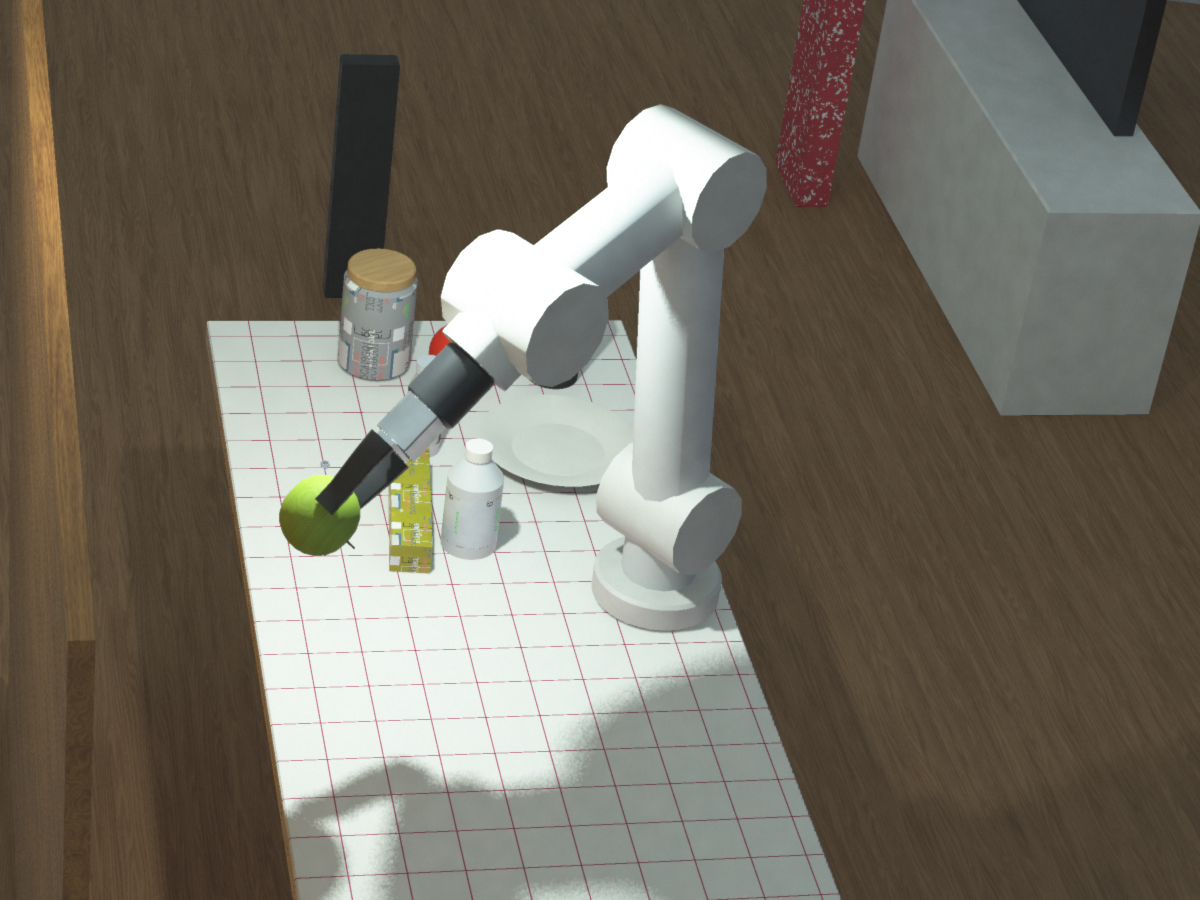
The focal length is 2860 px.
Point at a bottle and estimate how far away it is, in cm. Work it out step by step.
Position in the image: (472, 503)
Opposite edges: (466, 559), (480, 439)
Apparent size = √((480 − 466)² + (559 − 439)²) = 121 px
Actual size ≈ 14.1 cm
Distance = focal length × actual size / apparent size = 2860 × 14.1 / 121 = 333.3 cm
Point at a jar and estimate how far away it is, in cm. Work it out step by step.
Position in the image: (377, 315)
Opposite edges: (371, 380), (383, 249)
Apparent size = √((383 − 371)² + (380 − 249)²) = 132 px
Actual size ≈ 15.9 cm
Distance = focal length × actual size / apparent size = 2860 × 15.9 / 132 = 344.5 cm
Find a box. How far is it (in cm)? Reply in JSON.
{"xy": [411, 518], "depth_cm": 317.2}
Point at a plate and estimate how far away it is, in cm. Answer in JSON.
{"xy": [555, 438], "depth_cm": 340.1}
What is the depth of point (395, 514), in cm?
317.5
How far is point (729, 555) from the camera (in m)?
4.322
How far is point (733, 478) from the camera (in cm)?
449.7
